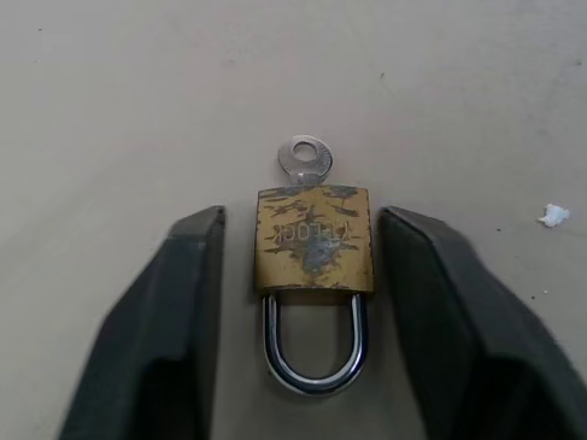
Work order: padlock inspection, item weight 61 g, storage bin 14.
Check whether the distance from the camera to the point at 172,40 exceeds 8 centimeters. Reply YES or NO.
YES.
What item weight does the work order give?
The work order gives an item weight of 61 g.
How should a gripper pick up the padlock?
Close the fingers gently on the two sides of its body, keeping clear of the key.
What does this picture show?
A worn brass padlock with a key in it lies on a plain pale surface between two dark gripper fingers.
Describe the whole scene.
A scuffed, brass-coloured padlock lies on a plain, pale surface with its shackle toward the bottom of the picture and a key sticking out of the other end. Two dark, blurry gripper fingers reach in on either side of it. A small white scrap and a few dark specks are scattered on the surface.
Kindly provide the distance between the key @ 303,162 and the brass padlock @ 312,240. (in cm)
2
